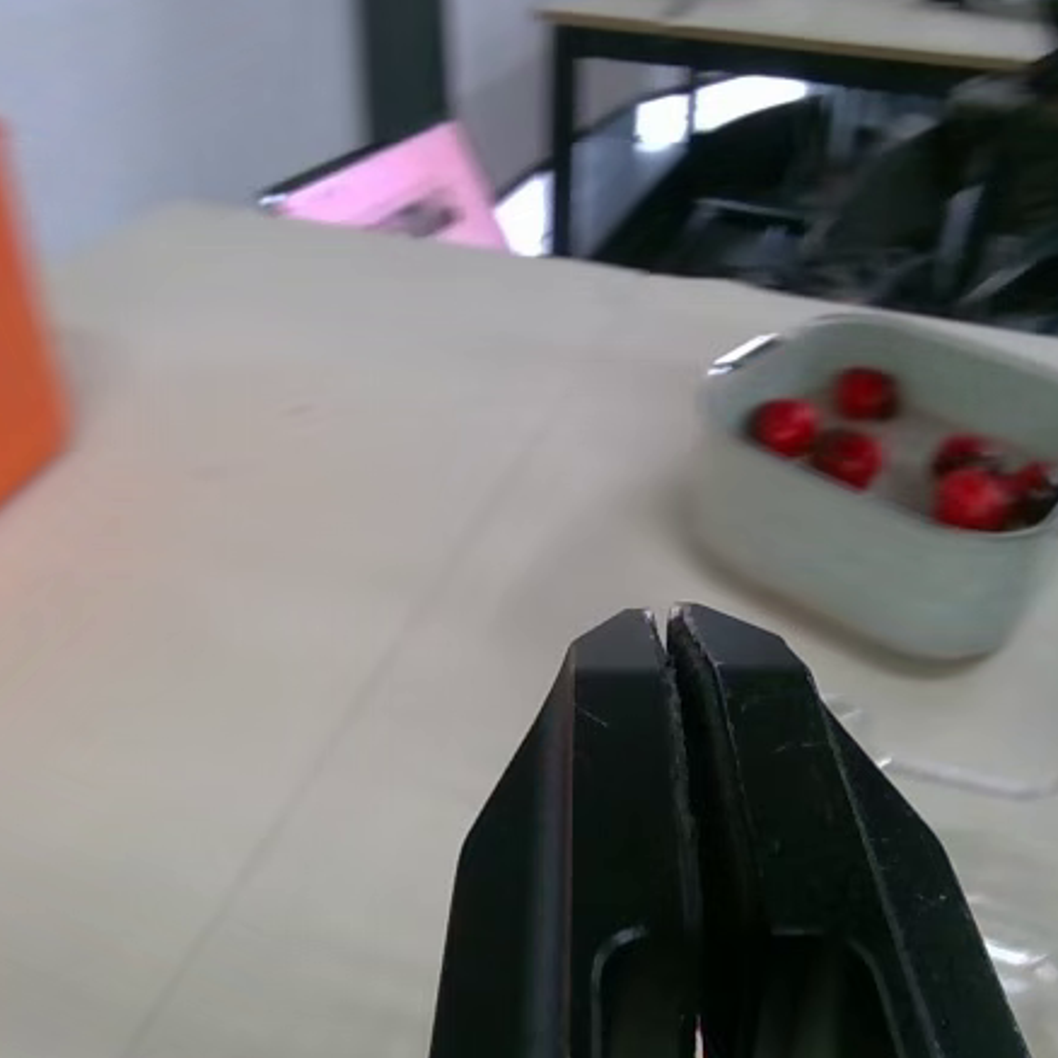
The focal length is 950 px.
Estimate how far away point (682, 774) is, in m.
0.066
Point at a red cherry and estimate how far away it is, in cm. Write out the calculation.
Location: (849, 457)
Endpoints: (820, 440), (878, 470)
Span in the image = sqrt((878 - 820)**2 + (470 - 440)**2) = 65 px
True span ~ 2.7 cm
Distance = focal length * true span / span in the image = 950 * 2.7 / 65 = 39.5 cm
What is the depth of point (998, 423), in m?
0.442
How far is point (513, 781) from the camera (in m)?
0.069
